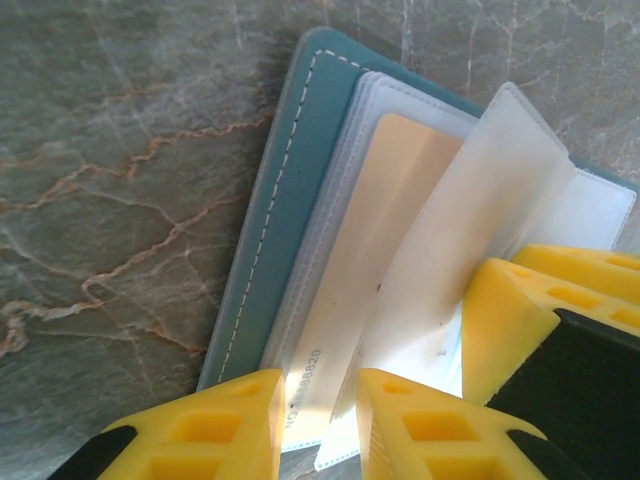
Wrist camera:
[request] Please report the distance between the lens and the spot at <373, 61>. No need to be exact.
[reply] 75 mm
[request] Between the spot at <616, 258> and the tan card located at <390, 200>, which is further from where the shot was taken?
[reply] The spot at <616, 258>
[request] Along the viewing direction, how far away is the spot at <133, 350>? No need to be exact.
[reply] 79 mm
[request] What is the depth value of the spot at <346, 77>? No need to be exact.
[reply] 72 mm
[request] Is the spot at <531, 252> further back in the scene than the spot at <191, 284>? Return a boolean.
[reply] True
